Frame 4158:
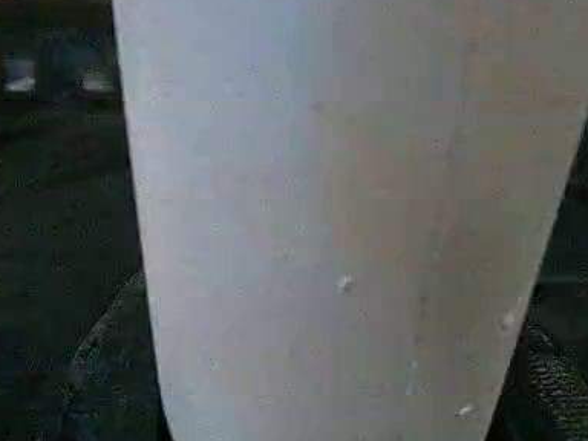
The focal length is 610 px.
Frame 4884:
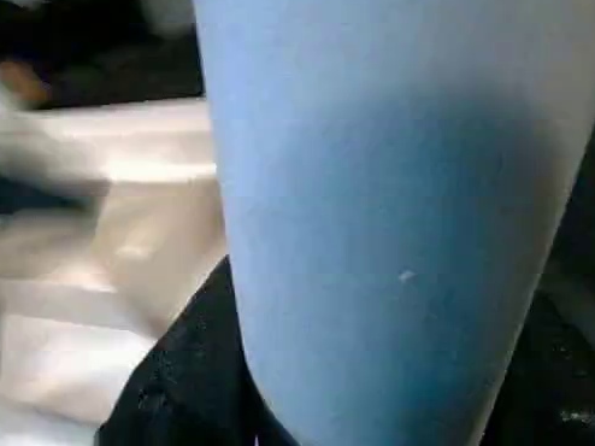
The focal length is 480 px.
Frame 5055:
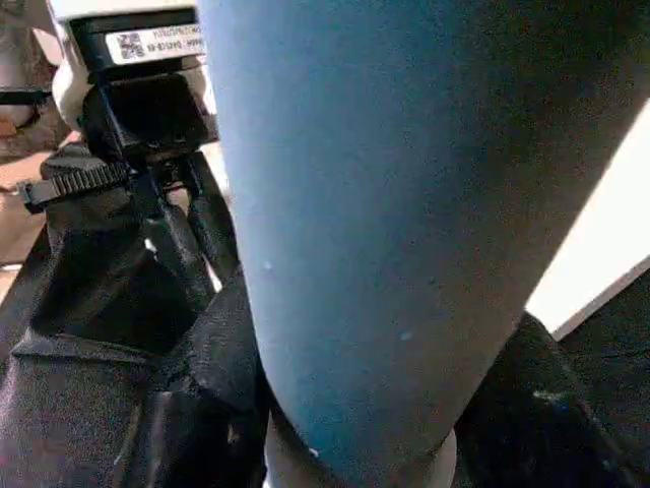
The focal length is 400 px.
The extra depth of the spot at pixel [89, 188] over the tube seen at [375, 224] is 7 in.
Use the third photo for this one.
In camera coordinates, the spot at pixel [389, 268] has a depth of 2 in.
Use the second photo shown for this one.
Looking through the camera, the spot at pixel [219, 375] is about 3 in away.
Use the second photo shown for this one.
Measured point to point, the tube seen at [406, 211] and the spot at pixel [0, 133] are 22 in apart.
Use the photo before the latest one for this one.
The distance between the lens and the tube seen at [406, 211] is 2 in.
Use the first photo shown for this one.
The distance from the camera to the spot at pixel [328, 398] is 2 in.
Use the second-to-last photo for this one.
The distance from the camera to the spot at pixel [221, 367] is 3 in.
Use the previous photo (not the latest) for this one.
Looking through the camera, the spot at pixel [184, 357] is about 3 in away.
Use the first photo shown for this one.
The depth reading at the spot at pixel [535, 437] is 3 in.
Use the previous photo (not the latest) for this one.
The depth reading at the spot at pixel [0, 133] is 19 in.
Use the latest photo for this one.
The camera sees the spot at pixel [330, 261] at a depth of 2 in.
